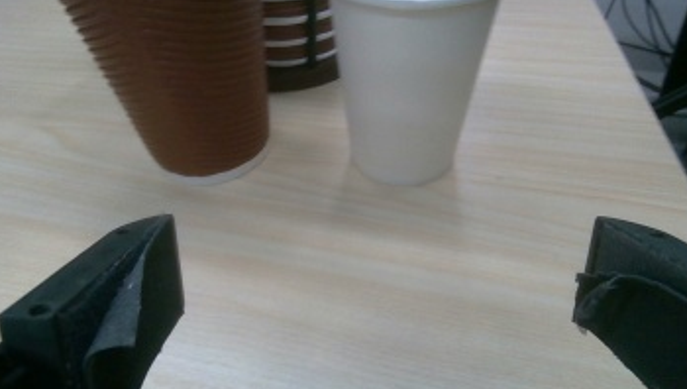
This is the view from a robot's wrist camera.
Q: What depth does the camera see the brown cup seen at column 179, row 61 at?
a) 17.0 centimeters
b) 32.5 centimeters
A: a) 17.0 centimeters
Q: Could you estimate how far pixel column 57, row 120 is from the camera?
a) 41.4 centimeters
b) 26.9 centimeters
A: b) 26.9 centimeters
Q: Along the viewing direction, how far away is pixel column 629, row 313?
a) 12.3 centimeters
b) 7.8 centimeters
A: b) 7.8 centimeters
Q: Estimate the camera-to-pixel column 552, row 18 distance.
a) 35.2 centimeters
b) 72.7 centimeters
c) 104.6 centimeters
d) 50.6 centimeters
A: a) 35.2 centimeters
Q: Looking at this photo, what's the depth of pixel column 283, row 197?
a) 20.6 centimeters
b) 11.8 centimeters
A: a) 20.6 centimeters
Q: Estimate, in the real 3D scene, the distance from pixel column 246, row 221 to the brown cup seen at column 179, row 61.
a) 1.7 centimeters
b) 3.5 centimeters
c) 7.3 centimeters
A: c) 7.3 centimeters
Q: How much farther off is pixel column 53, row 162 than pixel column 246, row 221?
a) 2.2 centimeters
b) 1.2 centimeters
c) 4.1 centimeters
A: c) 4.1 centimeters
